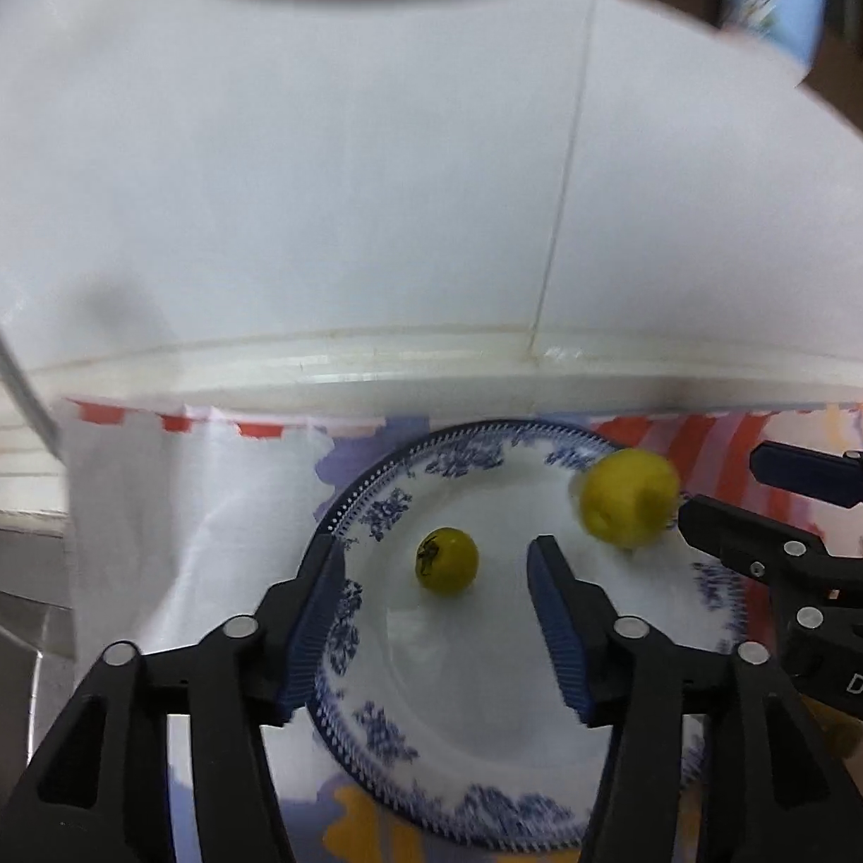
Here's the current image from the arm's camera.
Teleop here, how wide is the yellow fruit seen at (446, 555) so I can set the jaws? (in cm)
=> 2.7 cm.
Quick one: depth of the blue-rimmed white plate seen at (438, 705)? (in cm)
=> 15.3 cm.
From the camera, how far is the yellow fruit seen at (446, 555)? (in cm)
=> 17.6 cm.
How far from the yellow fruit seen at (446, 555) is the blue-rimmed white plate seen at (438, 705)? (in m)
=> 0.065 m.
